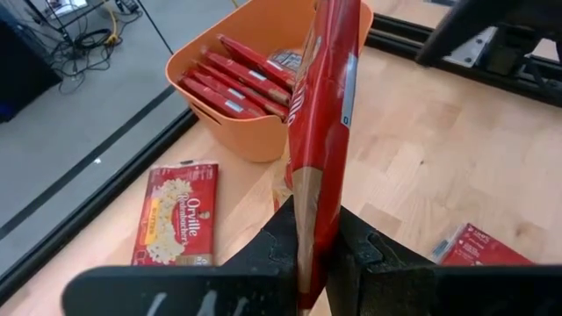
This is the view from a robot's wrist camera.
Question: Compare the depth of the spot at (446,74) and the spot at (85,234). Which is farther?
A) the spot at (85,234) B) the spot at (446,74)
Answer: B)

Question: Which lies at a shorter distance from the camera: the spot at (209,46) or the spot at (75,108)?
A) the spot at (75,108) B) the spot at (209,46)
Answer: B)

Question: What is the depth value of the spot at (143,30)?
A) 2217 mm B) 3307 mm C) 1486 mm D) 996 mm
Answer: A)

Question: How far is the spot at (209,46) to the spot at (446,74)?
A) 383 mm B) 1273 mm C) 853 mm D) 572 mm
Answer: A)

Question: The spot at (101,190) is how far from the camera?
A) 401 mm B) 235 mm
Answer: A)

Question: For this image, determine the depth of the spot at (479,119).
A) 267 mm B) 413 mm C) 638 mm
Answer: B)

